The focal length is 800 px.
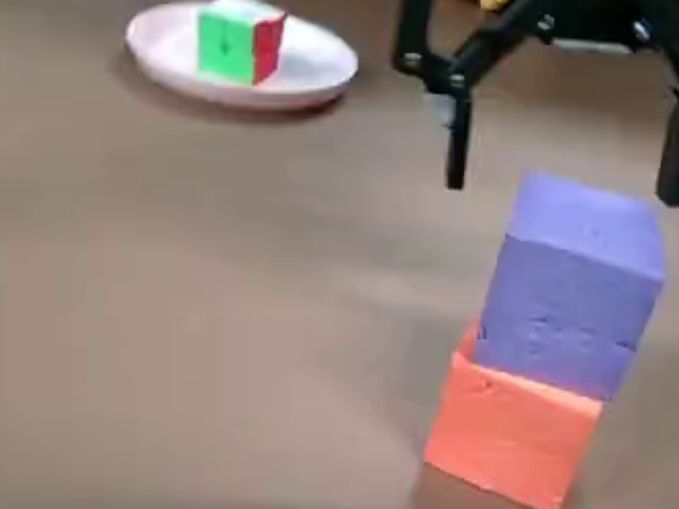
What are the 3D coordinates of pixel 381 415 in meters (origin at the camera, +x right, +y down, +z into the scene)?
(0.020, 0.075, 0.365)

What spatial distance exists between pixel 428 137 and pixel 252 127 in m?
0.14

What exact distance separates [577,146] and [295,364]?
0.40 m

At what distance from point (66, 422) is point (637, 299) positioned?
0.23 metres

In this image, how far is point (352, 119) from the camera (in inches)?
25.29

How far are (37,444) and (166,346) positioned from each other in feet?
0.25

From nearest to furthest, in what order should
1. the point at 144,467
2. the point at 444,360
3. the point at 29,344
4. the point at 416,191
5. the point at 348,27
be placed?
the point at 144,467 < the point at 29,344 < the point at 444,360 < the point at 416,191 < the point at 348,27

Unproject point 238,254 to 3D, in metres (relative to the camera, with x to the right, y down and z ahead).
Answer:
(-0.056, 0.001, 0.459)

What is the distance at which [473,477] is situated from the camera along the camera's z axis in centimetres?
33.3

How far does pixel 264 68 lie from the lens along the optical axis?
0.65 meters

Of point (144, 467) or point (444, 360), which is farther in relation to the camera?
point (444, 360)

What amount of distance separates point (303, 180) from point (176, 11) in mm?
263

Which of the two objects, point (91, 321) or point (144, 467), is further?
point (91, 321)

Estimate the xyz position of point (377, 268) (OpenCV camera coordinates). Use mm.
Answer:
(23, 9, 467)

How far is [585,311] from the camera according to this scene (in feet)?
0.93

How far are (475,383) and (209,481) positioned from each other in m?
0.11

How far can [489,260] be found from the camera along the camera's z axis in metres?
0.49

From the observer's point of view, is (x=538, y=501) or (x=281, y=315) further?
(x=281, y=315)

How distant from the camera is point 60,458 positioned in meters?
0.32

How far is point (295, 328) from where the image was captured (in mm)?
411

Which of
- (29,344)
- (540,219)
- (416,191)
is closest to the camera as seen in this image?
(540,219)

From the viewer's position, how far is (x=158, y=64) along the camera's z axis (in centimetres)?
62.5

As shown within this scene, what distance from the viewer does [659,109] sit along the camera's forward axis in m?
0.79
